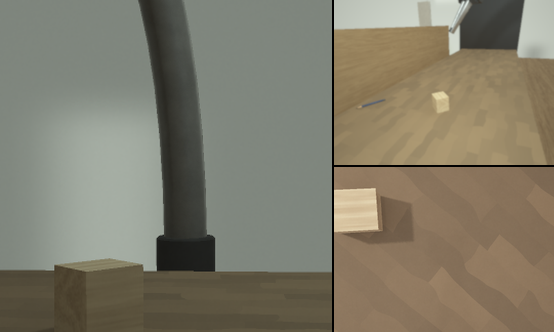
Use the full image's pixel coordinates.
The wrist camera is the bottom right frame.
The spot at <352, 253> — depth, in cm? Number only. 35.5
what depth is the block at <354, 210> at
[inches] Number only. 11.9
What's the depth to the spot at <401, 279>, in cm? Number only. 36.4
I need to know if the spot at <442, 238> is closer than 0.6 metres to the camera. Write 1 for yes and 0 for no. 1
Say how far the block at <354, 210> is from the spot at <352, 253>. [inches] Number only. 2.9
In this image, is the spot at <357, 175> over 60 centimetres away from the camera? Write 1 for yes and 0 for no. 0
